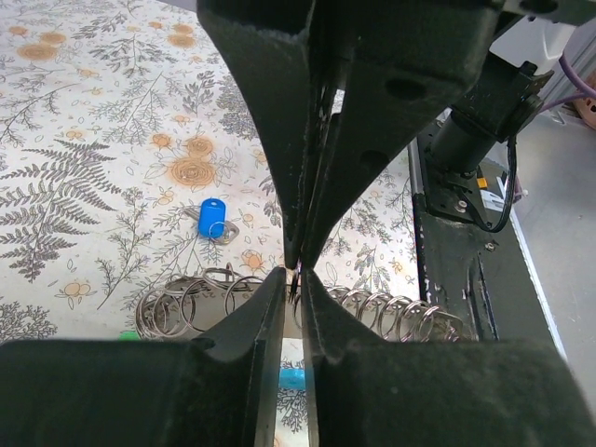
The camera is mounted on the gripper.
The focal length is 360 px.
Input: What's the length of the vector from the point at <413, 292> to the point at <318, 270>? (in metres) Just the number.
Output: 0.088
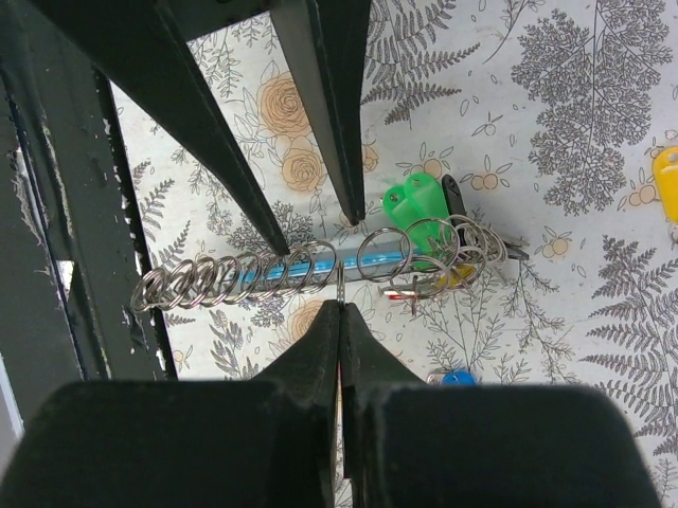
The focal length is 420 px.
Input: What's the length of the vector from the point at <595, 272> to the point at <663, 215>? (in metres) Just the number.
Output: 0.052
